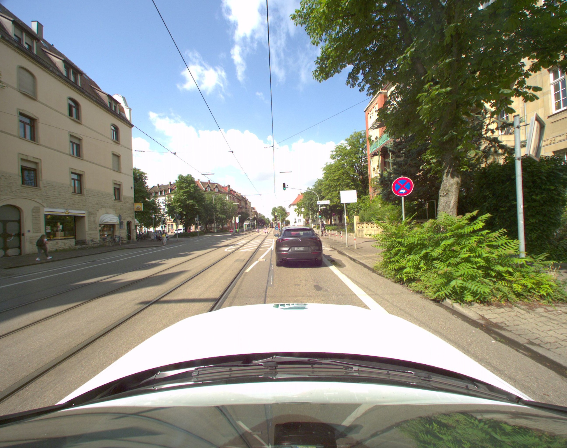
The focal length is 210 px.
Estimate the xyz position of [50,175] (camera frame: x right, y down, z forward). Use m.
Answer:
(-19.58, -3.82, 17.53)

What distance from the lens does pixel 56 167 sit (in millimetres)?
18077

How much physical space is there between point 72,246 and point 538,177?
29626mm

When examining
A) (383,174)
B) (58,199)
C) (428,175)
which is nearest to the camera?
(428,175)

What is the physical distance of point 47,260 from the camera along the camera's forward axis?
1336 centimetres

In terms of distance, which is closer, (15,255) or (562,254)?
(562,254)

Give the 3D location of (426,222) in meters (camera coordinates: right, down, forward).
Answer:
(3.22, -0.01, 4.91)

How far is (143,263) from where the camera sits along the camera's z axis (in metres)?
10.1

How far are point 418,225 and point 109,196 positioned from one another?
29672mm

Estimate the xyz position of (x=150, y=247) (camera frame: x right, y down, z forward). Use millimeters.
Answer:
(-13983, 2505, 21629)

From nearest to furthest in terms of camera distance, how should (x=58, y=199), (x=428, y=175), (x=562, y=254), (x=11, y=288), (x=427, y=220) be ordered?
(x=427, y=220), (x=428, y=175), (x=562, y=254), (x=11, y=288), (x=58, y=199)

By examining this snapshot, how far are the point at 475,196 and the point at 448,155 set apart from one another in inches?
144

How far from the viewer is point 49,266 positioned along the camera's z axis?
11846mm

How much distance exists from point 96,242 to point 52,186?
21.2ft

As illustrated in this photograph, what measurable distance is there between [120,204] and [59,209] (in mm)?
7398

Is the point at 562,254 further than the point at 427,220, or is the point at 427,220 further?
the point at 562,254

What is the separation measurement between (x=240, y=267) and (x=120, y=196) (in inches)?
1018

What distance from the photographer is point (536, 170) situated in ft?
19.9

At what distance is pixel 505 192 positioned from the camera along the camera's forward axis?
6408mm

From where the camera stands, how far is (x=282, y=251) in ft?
24.7

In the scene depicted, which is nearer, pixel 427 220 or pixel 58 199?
pixel 427 220

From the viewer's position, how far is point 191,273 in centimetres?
720

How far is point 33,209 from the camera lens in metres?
16.2
